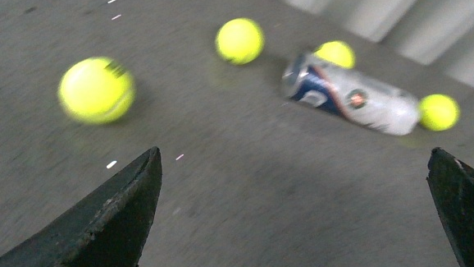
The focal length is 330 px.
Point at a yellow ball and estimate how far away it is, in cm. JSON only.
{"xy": [97, 86], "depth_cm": 30.7}
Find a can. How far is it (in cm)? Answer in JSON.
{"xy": [385, 108], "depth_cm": 48.6}
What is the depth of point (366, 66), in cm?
67.2
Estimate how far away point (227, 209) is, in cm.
34.8
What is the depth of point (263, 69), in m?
0.518
